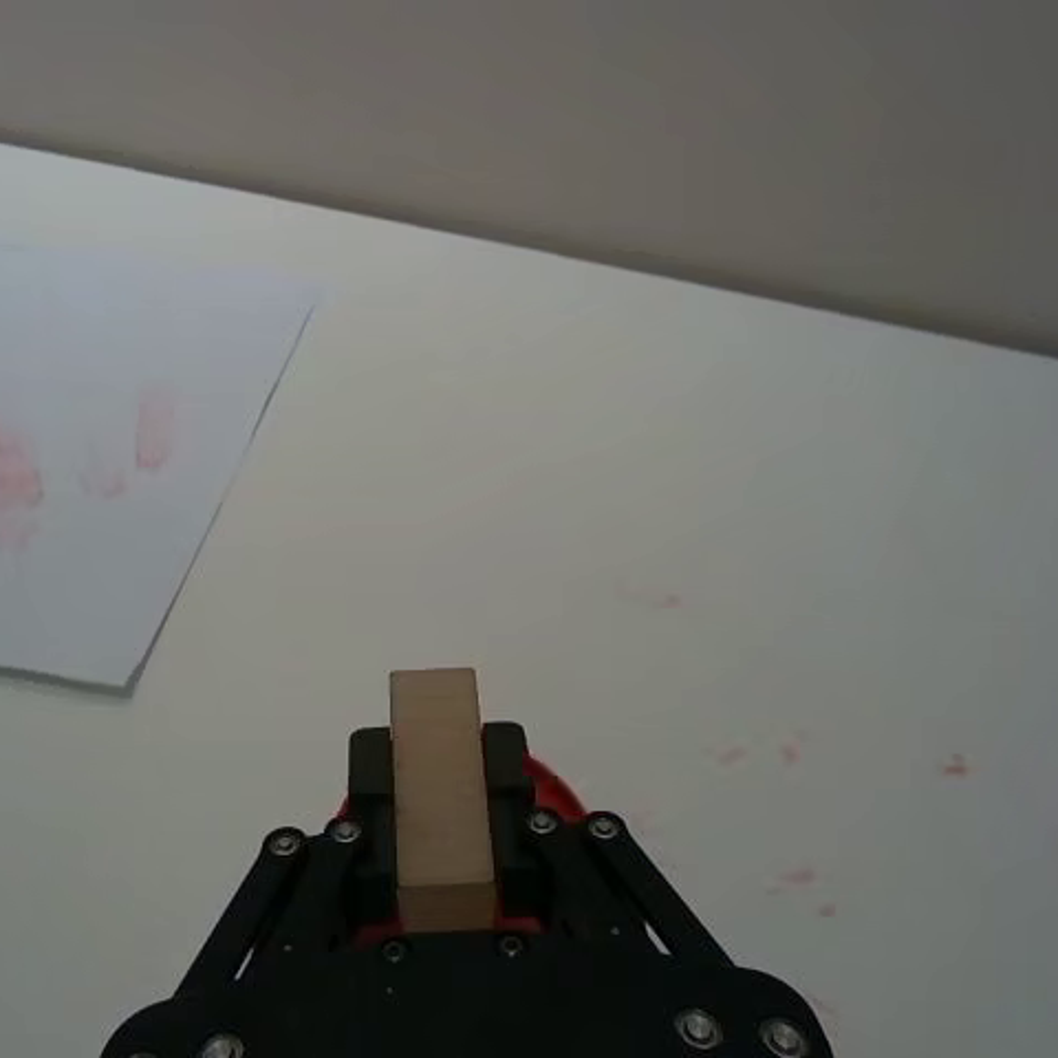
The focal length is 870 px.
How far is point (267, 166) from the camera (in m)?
0.409
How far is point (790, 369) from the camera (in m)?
0.345
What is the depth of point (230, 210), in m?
0.399
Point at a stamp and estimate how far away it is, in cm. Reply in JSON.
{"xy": [437, 796], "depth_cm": 15.5}
